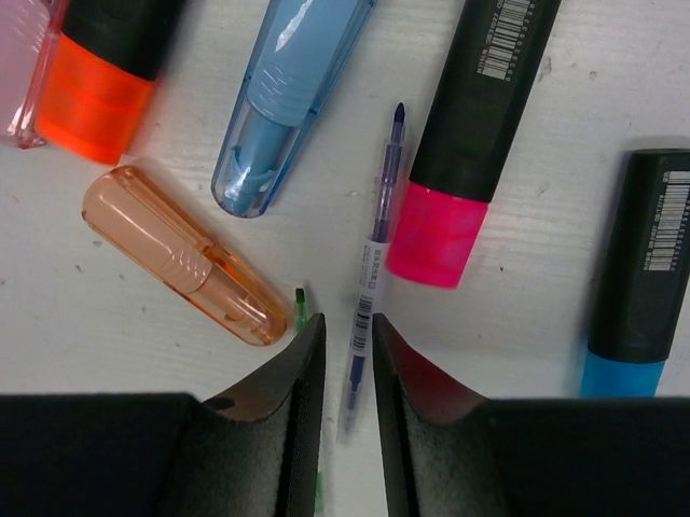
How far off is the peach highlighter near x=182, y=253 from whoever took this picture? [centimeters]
About 14.9 centimeters from the camera.
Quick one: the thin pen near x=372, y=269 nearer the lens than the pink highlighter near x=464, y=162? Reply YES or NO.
NO
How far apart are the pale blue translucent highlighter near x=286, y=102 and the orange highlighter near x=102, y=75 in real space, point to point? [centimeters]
Around 5.5 centimeters.
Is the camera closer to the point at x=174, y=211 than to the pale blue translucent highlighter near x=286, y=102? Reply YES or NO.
NO
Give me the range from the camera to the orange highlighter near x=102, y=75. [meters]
Depth: 0.124 meters.
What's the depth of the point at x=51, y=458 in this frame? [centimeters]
The camera is 3.1 centimeters from the point at x=51, y=458.
